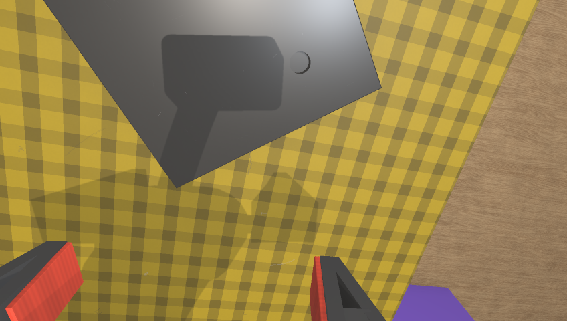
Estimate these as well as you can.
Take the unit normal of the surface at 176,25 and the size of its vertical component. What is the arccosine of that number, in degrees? 0
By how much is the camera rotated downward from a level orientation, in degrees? 66
